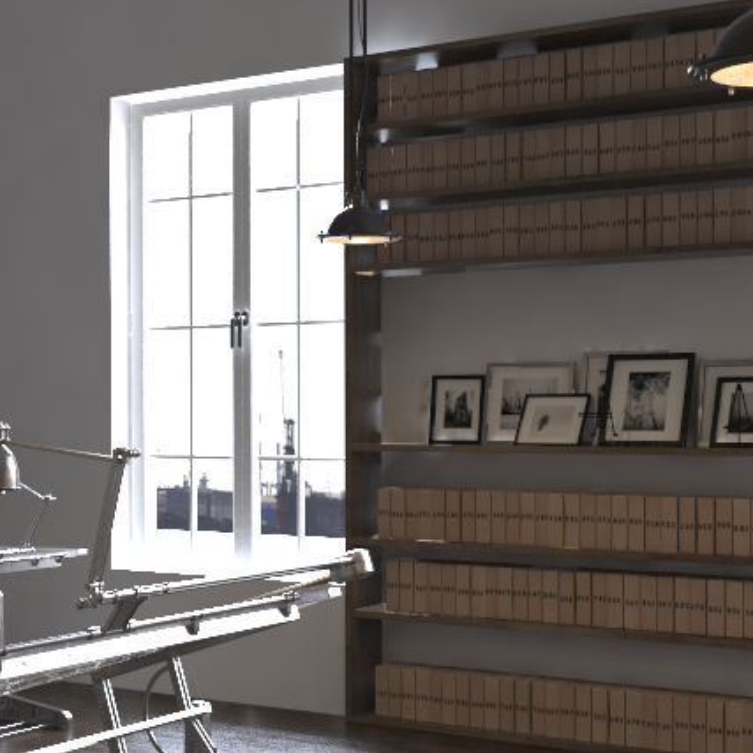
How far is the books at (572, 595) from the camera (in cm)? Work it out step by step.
Endpoints: (575, 572), (574, 624)
Physical size ≈ 22.2 cm
Size in the image = √((575 − 574)² + (624 − 572)²) = 52 px
Focal length ≈ 1560 px
Depth = focal length × physical size / size in the image = 1560 × 22.2 / 52 = 666.0 cm
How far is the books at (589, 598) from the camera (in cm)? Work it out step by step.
Endpoints: (591, 572), (591, 626)
Physical size ≈ 22.9 cm
Size in the image = 626 − 572 = 54 px
Depth = focal length × physical size / size in the image = 1560 × 22.9 / 54 = 661.6 cm
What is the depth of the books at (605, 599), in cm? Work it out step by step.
Endpoints: (608, 572), (606, 627)
Physical size ≈ 22.8 cm
Size in the image = √((608 − 606)² + (627 − 572)²) = 55 px
Depth = focal length × physical size / size in the image = 1560 × 22.8 / 55 = 646.7 cm
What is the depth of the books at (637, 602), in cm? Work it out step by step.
Endpoints: (639, 574), (639, 629)
Physical size ≈ 22.8 cm
Size in the image = 629 − 574 = 55 px
Depth = focal length × physical size / size in the image = 1560 × 22.8 / 55 = 646.7 cm
